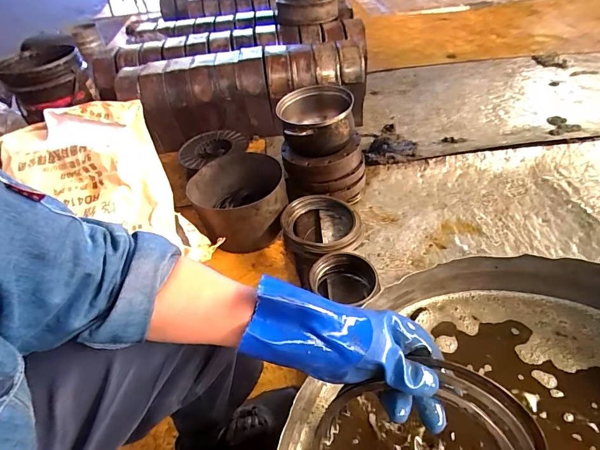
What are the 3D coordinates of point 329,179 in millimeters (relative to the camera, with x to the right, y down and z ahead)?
(84, -126, 1000)

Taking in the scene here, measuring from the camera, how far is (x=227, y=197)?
44.64 inches

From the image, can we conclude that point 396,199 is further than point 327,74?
No

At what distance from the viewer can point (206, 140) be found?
1.298 meters

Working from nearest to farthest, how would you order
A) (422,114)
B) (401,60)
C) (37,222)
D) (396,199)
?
(37,222)
(396,199)
(422,114)
(401,60)

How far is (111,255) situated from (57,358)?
0.130m

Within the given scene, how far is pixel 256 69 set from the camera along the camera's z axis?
4.379 feet

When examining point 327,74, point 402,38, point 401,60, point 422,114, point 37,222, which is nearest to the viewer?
point 37,222

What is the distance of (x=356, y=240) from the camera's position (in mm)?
927

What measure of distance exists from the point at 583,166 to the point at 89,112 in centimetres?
147.0

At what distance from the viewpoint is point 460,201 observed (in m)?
1.050

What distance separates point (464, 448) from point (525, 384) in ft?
0.374

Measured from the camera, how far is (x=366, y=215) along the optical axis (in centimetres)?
101.8

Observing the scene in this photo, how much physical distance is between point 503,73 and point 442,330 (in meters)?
1.654

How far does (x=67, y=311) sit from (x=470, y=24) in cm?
277.4

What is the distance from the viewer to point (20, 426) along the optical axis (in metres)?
0.279

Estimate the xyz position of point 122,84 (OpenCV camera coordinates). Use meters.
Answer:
(-0.663, -0.529, 1.415)

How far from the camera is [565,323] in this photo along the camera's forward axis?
479mm

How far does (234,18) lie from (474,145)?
133.9 cm

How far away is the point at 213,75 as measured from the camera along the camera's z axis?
1.325m

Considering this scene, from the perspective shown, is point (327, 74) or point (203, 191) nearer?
point (203, 191)

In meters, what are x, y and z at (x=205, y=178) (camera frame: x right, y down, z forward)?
(-0.276, -0.137, 1.094)

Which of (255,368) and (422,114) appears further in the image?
(422,114)
